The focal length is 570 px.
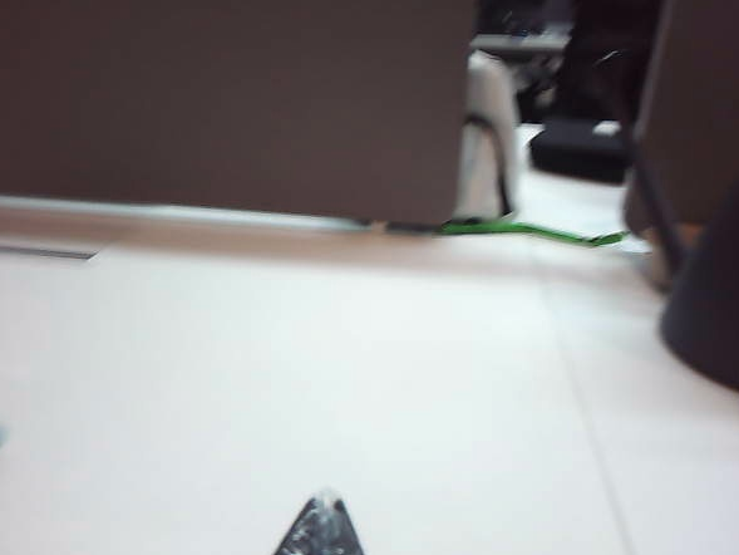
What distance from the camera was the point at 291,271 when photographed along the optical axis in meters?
0.66

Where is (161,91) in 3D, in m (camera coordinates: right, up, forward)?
(-0.250, 0.224, 0.693)

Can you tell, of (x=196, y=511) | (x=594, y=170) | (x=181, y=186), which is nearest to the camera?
(x=196, y=511)

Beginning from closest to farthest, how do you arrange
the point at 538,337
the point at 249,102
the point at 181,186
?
1. the point at 538,337
2. the point at 249,102
3. the point at 181,186

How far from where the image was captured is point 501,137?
2.500 ft

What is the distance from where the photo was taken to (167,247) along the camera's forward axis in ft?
2.31

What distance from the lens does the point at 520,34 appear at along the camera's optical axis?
14.417 ft

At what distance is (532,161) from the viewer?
1.08m

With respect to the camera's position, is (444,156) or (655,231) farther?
(444,156)

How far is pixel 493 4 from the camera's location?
4413 mm

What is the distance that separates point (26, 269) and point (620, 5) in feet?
10.60

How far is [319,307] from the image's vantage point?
0.59 metres

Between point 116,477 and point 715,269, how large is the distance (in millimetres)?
500

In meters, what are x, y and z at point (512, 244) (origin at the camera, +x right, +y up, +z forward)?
(0.190, 0.044, 0.753)

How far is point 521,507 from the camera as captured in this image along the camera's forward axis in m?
0.37

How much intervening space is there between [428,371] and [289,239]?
314 mm

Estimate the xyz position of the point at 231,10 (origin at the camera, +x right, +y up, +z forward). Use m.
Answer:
(-0.154, 0.297, 0.643)

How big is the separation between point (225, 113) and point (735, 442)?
0.62 metres

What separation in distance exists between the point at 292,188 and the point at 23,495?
1.517 ft

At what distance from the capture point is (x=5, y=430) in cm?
42.0

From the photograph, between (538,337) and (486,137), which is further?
(486,137)

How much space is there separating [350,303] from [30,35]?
0.49 m

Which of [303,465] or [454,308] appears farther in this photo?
[454,308]
